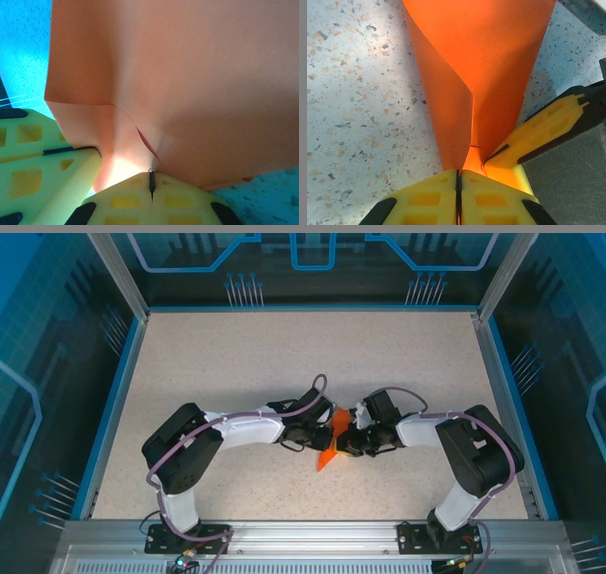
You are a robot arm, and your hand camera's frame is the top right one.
> depth of the paper plane at [489, 61]
[1] 7 centimeters
[2] 11 centimeters
[2] 11 centimeters
> What's the z-distance of pixel [378, 42] from the camera?
[1] 13 centimeters
[2] 9 centimeters
[3] 6 centimeters
[2] 9 centimeters
> Camera-to-pixel [339, 202] range?
[1] 17 centimeters
[2] 5 centimeters
[3] 9 centimeters
[3] 9 centimeters
> Quick one: depth of pixel [594, 68]?
[1] 26 centimeters
[2] 49 centimeters
[3] 14 centimeters
[3] 14 centimeters
> depth from camera for pixel [544, 57]
[1] 6 centimeters
[2] 13 centimeters
[2] 13 centimeters
> Find the distance between pixel [421, 193] and the camera.
[1] 5 centimeters
[2] 7 centimeters
[2] 7 centimeters
> Compute the depth of pixel [587, 92] in camera coordinates.
[1] 27 centimeters
[2] 19 centimeters
[3] 13 centimeters
[4] 9 centimeters
[4] 9 centimeters
> Depth reading at pixel [489, 34]?
[1] 23 centimeters
[2] 11 centimeters
[2] 11 centimeters
